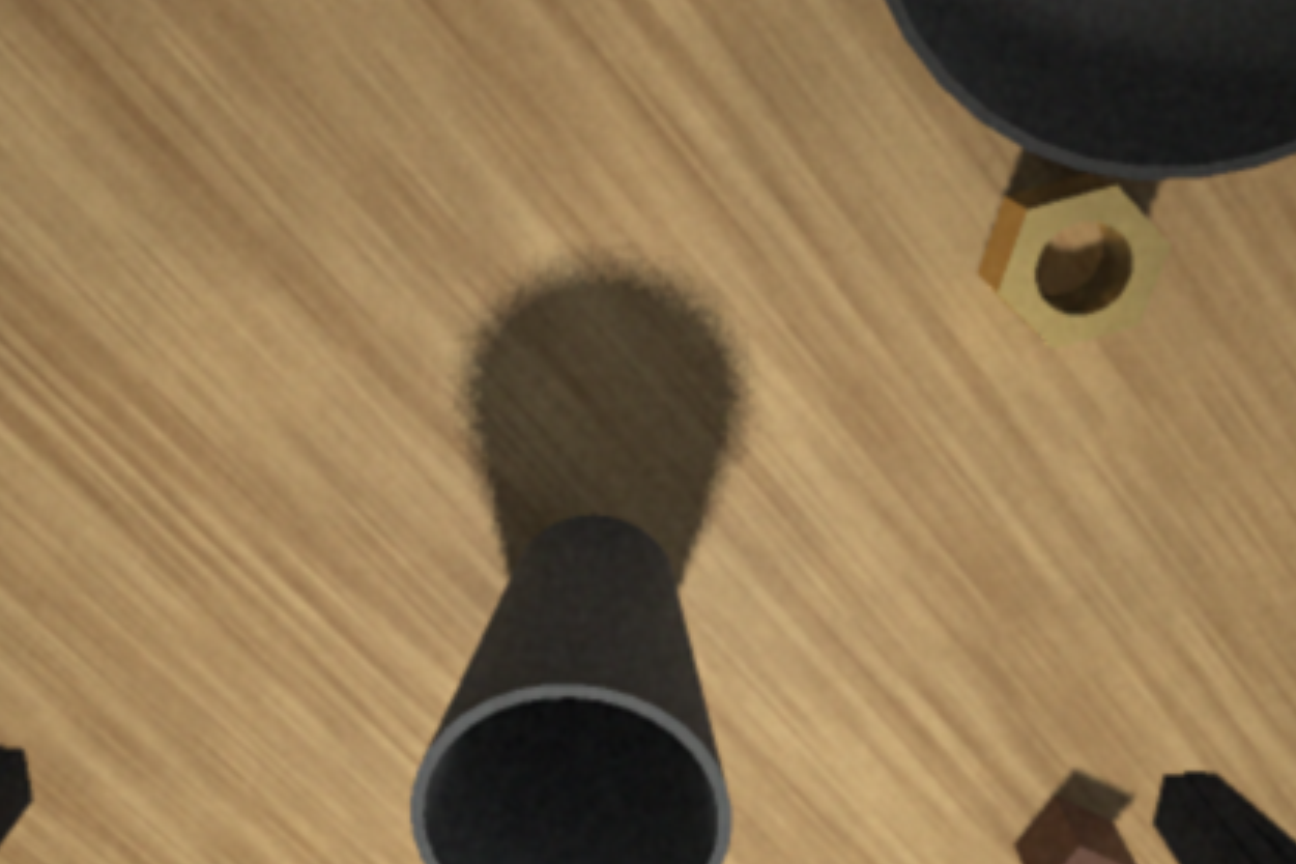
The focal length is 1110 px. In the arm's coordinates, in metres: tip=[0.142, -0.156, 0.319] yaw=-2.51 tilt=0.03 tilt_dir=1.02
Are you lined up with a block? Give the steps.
Block: at (1076, 859)
Spot straight below the gripper: (636, 252)
Error right in the picture ≈ 0.143 m
Error up in the picture ≈ -0.182 m
Picture right, in the arm's axes = (cos(yaw), sin(yaw)) = (cos(-2.51), sin(-2.51)) = (-0.807, -0.590)
Picture up, in the arm's axes = (-sin(yaw), cos(yaw)) = (0.590, -0.807)
Move = error right × picture right + error up × picture up = 0.143 × (-0.807, -0.590) + (-0.182) × (0.590, -0.807) = (-0.223, 0.063) m
Target = tip + move = (0.142, -0.156) + (-0.223, 0.063) = (-0.081, -0.093) m
Length of the move = √((-0.223)² + 0.063²) = 0.232 m
Lined up (within 0.02 m)? 0.232 ≥ 0.02, so no
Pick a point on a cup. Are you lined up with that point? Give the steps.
Cup: at (576, 772)
Spot straight below the gripper: (636, 252)
Error right in the picture ≈ -0.011 m
Error up in the picture ≈ -0.134 m
Picture right, in the arm's axes = (cos(yaw), sin(yaw)) = (cos(-2.51), sin(-2.51)) = (-0.807, -0.590)
Picture up, in the arm's axes = (-sin(yaw), cos(yaw)) = (0.590, -0.807)
Move = error right × picture right + error up × picture up = -0.011 × (-0.807, -0.590) + (-0.134) × (0.590, -0.807) = (-0.070, 0.115) m
Target = tip + move = (0.142, -0.156) + (-0.070, 0.115) = (0.072, -0.041) m
Length of the move = √((-0.070)² + 0.115²) = 0.135 m
Lined up (within 0.02 m)? 0.135 ≥ 0.02, so no
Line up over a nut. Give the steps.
Nut: at (1111, 278)
Spot straight below the gripper: (636, 252)
Error right in the picture ≈ 0.127 m
Error up in the picture ≈ 0.000 m
Picture right, in the arm's axes = (cos(yaw), sin(yaw)) = (cos(-2.51), sin(-2.51)) = (-0.807, -0.590)
Picture up, in the arm's axes = (-sin(yaw), cos(yaw)) = (0.590, -0.807)
Move = error right × picture right + error up × picture up = 0.127 × (-0.807, -0.590) + 0.000 × (0.590, -0.807) = (-0.102, -0.075) m
Target = tip + move = (0.142, -0.156) + (-0.102, -0.075) = (0.040, -0.231) m
Length of the move = √((-0.102)² + (-0.075)²) = 0.127 m
Lined up before moving (within 0.02 m)? 0.127 ≥ 0.02, so no
